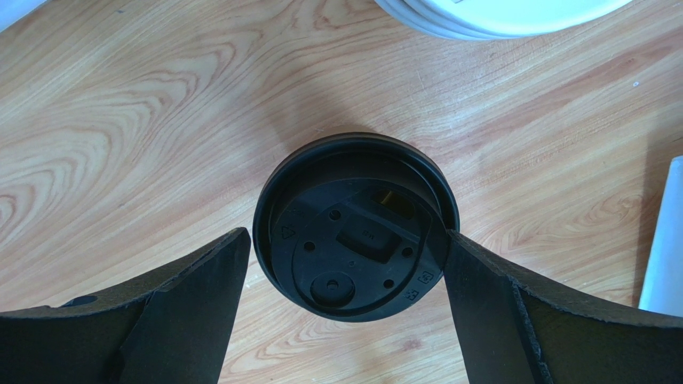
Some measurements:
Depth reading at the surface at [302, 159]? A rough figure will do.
approximately 0.14 metres

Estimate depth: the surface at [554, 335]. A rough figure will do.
approximately 0.07 metres

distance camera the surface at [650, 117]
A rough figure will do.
approximately 0.23 metres

